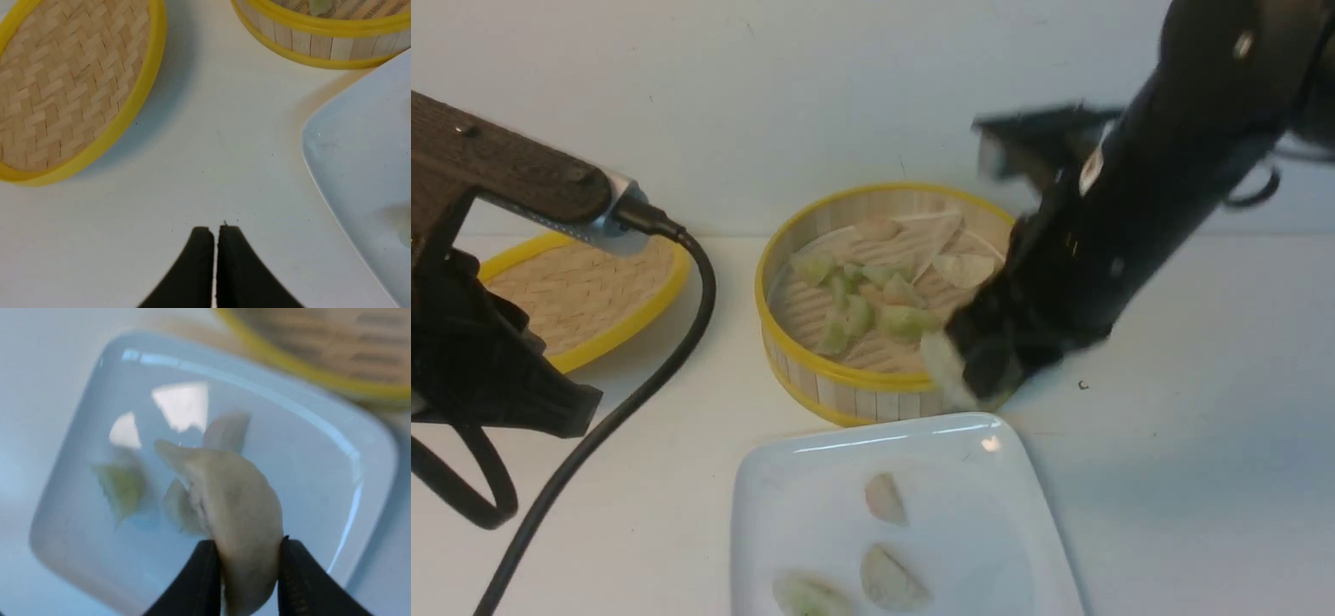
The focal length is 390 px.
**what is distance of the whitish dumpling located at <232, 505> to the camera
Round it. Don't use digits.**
Eleven centimetres

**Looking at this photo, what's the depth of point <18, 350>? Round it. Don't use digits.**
Thirty-six centimetres

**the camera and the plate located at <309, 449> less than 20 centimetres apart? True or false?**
False

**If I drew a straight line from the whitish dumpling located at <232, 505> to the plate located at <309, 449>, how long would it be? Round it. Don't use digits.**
Eighteen centimetres

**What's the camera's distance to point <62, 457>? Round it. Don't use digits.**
Thirty-two centimetres

